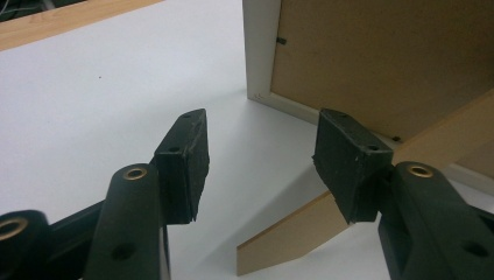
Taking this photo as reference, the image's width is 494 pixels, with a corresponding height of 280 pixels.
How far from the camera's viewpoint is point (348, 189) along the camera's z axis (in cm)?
8.8

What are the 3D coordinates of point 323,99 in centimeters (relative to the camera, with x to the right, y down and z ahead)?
(6.9, -3.6, 22.8)

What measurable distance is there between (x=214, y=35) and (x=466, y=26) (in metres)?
0.25

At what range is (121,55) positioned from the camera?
0.28 meters

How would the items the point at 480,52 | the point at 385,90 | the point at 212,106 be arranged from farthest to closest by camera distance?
the point at 212,106
the point at 385,90
the point at 480,52

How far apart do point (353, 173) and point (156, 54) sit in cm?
27.2

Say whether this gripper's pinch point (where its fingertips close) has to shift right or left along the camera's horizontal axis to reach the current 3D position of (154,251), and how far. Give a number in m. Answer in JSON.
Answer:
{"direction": "left", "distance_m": 0.024}

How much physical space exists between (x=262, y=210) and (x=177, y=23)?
0.875 feet

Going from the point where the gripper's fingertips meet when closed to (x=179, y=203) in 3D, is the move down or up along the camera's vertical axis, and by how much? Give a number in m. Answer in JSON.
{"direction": "down", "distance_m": 0.025}

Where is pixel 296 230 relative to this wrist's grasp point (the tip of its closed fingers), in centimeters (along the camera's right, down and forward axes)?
(2.4, 5.7, 4.0)

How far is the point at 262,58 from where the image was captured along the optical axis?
0.727 feet

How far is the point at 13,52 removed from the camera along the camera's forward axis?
0.27 metres

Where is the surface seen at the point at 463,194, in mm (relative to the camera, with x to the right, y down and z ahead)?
(191, 47, 220)

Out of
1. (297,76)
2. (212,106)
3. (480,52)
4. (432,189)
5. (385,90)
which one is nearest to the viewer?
(432,189)

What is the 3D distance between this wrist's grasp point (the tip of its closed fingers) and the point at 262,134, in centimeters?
13.1

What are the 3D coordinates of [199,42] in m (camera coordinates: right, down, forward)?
(-0.058, -0.120, 0.311)

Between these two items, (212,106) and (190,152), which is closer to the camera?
(190,152)

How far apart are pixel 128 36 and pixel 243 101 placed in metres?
0.17

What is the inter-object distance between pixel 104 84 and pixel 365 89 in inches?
9.67

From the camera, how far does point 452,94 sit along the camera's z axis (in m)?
0.17

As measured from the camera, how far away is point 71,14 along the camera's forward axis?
34.6 centimetres

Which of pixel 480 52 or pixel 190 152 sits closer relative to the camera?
pixel 190 152

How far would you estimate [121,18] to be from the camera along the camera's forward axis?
1.067 feet

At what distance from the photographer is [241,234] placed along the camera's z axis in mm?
182

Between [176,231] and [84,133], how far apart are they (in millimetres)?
122

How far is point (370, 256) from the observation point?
0.18 meters
